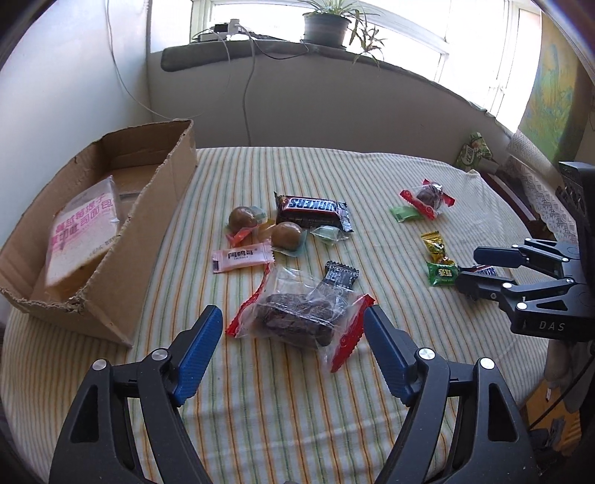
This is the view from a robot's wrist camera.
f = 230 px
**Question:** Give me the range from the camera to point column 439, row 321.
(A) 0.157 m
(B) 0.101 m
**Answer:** (A) 0.157 m

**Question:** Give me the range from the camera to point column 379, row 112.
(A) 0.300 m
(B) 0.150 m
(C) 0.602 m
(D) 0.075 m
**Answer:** (C) 0.602 m

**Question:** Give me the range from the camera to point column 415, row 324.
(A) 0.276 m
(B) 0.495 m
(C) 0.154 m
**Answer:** (C) 0.154 m

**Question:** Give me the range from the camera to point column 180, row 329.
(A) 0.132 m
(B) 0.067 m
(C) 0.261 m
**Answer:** (A) 0.132 m

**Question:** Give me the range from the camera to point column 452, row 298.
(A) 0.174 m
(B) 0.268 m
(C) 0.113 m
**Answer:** (A) 0.174 m

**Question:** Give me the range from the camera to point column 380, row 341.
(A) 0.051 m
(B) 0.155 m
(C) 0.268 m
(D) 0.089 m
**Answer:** (D) 0.089 m

